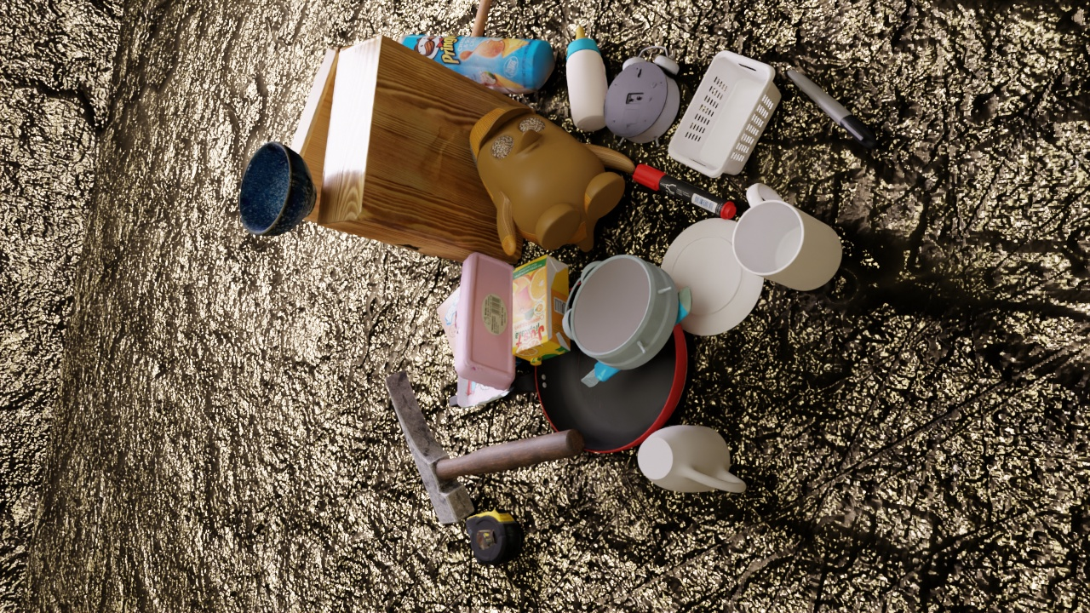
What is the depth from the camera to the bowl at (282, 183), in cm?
94.8
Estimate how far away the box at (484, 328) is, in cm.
100.7
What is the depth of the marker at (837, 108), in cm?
80.5
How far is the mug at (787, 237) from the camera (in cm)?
78.4
